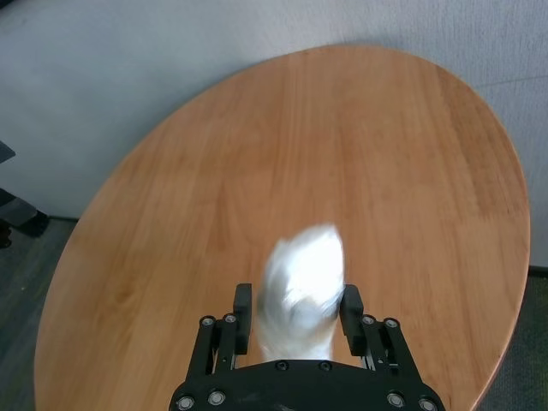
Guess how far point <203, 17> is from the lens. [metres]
0.537 m.
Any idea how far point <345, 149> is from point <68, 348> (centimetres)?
40.0 cm.
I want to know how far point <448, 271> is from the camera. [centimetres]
25.5 cm.
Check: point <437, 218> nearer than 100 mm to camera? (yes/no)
No.
